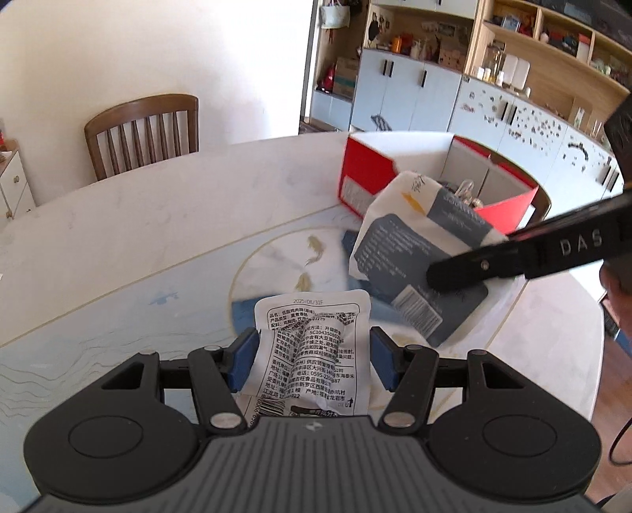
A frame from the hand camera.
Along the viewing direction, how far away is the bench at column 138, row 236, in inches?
13.6
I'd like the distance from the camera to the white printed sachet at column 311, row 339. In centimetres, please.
14.6
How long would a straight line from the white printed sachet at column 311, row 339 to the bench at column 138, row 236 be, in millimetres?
317
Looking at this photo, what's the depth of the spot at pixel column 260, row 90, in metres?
1.144
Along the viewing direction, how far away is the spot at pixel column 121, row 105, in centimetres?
77.8
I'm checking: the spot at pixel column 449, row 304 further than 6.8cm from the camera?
yes
